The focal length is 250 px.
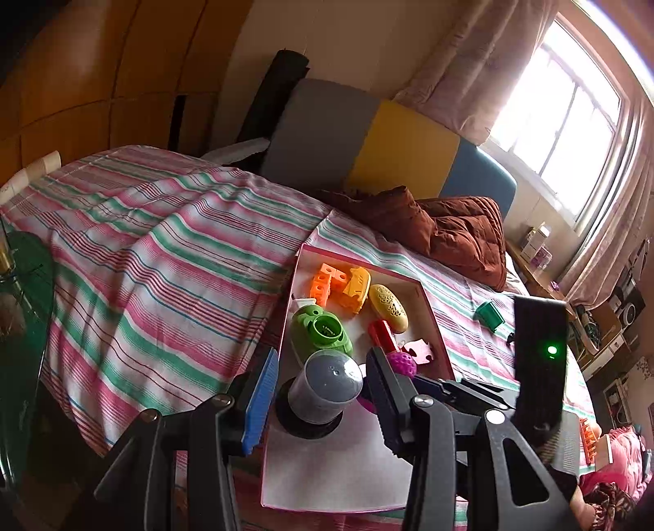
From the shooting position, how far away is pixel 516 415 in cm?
7.9

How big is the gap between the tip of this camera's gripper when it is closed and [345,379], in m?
0.042

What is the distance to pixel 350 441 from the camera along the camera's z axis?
18.4 cm

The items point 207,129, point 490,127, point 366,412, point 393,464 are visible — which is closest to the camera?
point 393,464

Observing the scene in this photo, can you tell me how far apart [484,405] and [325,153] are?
3.387 ft

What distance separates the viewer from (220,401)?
0.237 ft

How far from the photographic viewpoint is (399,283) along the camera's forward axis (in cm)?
36.1

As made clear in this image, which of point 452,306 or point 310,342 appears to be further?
point 452,306

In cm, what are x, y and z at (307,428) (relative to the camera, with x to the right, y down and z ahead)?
(-1.1, 11.1, 17.1)

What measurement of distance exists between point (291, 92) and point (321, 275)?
103.3 centimetres

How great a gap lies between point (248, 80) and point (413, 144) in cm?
97.1

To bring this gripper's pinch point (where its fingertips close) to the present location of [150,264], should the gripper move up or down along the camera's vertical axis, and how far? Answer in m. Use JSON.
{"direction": "up", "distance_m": 0.059}

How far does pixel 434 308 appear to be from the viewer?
0.379 metres

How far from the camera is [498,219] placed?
64.4 centimetres

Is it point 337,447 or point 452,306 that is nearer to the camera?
point 337,447

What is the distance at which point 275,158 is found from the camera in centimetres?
98.6

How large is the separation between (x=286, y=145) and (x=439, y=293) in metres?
0.889

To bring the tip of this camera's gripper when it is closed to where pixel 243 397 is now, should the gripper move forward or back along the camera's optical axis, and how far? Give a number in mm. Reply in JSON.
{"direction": "back", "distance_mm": 54}

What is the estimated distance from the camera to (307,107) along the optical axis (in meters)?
0.876

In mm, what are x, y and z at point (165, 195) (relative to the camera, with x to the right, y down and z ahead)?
(-285, -165, 373)

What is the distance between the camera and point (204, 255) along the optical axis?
30.0 cm

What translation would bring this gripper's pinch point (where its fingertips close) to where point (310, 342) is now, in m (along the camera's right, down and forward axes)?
(-0.009, 0.014, 0.078)

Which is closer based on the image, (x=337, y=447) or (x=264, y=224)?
(x=337, y=447)

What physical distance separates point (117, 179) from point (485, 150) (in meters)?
1.600

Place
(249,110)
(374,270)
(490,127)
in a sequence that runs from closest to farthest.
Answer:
(374,270) → (490,127) → (249,110)

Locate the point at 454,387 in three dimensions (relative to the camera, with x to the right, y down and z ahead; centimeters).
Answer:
(10.6, 8.1, 16.8)

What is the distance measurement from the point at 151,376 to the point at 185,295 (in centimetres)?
10.4
